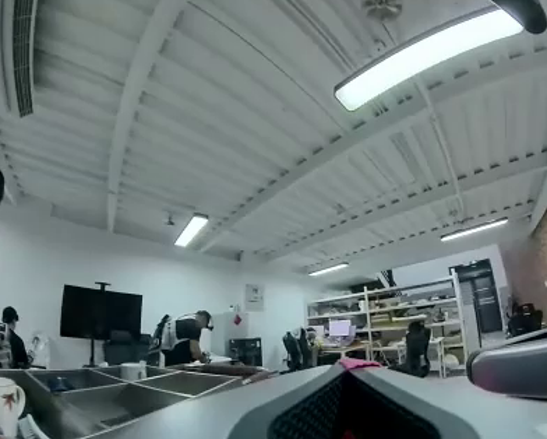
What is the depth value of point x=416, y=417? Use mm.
37 mm

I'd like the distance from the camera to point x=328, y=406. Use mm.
67 mm

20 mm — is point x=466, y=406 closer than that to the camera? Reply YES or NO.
NO

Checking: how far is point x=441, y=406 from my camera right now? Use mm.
36 mm

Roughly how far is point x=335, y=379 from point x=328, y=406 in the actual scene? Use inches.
0.5 in

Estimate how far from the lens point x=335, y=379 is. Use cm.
7.5 cm

